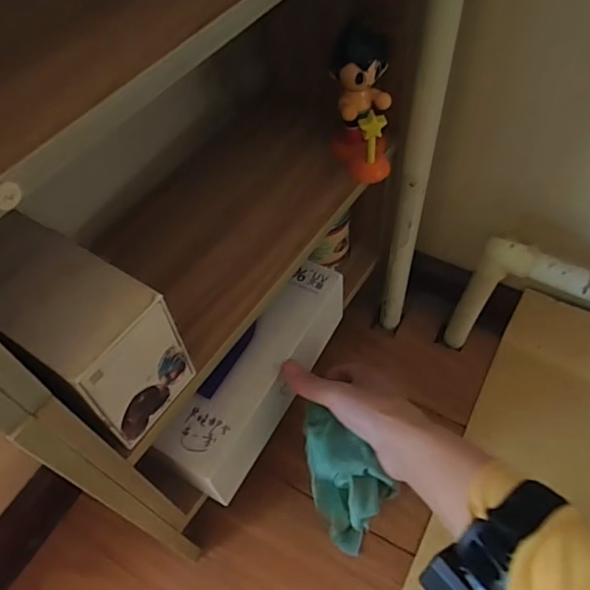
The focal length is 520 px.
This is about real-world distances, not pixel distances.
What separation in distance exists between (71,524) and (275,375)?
0.927 ft

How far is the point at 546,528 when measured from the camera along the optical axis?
10.39 inches

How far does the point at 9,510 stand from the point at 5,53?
41.5 cm

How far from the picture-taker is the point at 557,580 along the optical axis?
248mm

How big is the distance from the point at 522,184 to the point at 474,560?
0.34 meters

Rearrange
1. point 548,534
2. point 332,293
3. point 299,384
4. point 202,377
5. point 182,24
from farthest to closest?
point 332,293
point 299,384
point 202,377
point 548,534
point 182,24

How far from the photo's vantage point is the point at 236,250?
38.8cm

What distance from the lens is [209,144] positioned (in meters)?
0.46

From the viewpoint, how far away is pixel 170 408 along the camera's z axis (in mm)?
319

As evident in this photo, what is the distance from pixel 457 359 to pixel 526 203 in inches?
7.90

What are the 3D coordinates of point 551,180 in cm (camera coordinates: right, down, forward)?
(23.4, -10.5, 46.9)

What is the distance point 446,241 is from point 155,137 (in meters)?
0.31

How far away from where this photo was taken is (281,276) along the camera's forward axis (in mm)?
375

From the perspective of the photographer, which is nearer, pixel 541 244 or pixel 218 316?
pixel 218 316

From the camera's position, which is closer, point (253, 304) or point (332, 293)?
point (253, 304)

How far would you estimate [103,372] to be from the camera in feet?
0.82

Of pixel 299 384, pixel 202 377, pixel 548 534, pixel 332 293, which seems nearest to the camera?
pixel 548 534

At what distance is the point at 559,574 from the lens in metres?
0.25

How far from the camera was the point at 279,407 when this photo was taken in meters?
0.45

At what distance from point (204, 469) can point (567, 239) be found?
0.39 meters

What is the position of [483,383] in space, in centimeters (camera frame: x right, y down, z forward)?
(21.2, 9.9, 57.9)

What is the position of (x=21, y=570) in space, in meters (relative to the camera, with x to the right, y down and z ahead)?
(-0.262, 0.263, 0.492)

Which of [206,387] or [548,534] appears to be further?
[206,387]
